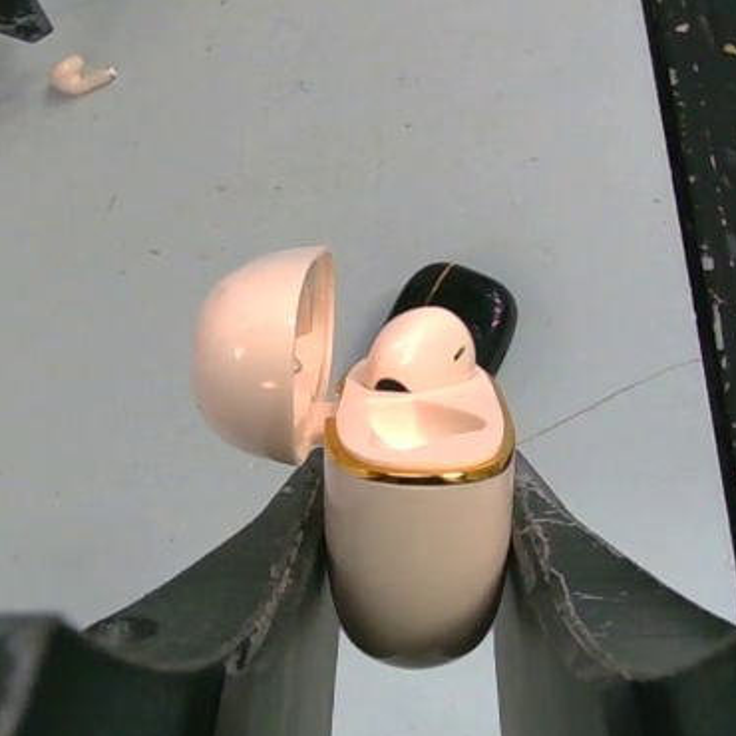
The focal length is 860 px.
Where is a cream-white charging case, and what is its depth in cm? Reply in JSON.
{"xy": [418, 448], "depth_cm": 9.8}
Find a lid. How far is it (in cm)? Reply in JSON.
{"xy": [267, 315], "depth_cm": 9.2}
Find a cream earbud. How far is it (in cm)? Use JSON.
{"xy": [72, 80], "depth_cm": 41.5}
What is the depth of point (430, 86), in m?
0.35
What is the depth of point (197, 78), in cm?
39.3
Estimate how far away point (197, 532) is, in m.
0.33
